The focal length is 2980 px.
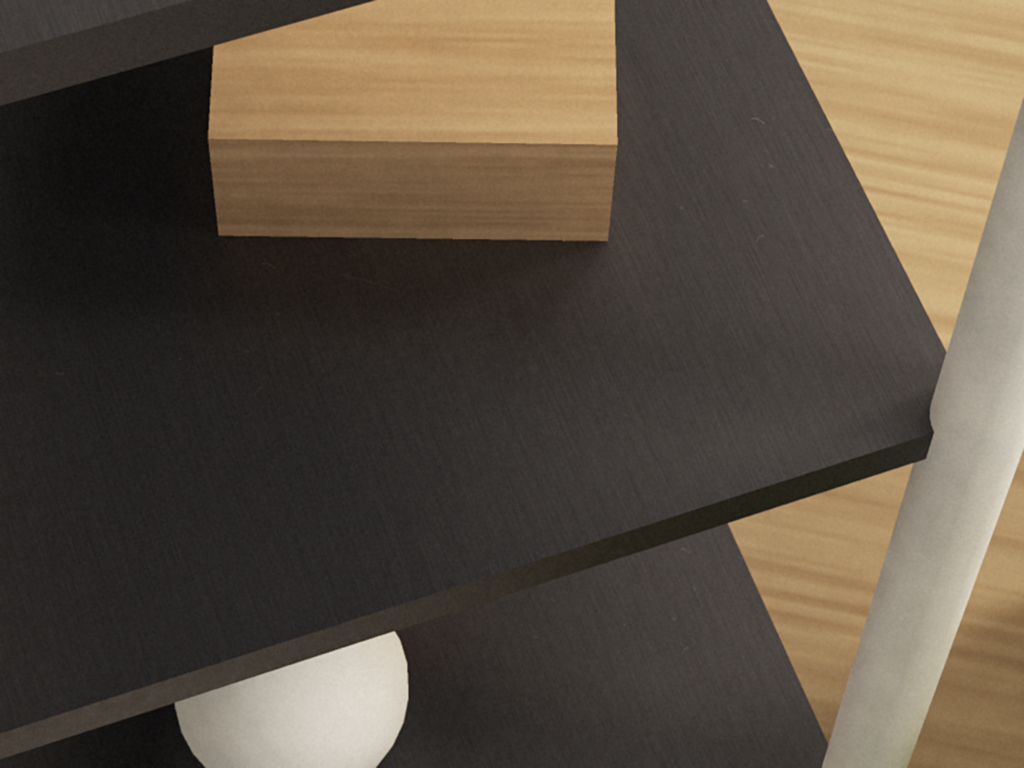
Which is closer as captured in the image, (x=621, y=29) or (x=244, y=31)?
(x=244, y=31)

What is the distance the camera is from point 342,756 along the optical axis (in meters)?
0.711

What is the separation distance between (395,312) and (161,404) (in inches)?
1.96

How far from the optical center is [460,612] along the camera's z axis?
0.774m

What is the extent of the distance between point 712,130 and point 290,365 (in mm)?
102

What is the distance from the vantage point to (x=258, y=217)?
591 millimetres

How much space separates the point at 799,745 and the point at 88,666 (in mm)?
261

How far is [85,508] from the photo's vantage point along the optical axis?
566 millimetres

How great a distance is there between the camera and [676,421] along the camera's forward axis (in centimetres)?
57.8

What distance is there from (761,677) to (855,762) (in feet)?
0.204

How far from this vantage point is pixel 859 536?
0.801 metres

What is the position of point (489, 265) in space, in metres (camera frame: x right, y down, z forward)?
(-0.004, -0.024, 0.595)

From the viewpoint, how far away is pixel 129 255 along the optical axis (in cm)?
59.4

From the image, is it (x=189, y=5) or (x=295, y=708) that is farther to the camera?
(x=295, y=708)

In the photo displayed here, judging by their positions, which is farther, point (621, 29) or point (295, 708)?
point (295, 708)

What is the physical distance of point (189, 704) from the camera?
71.5cm

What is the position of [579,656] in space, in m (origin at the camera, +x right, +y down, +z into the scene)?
(0.017, 0.070, 0.769)
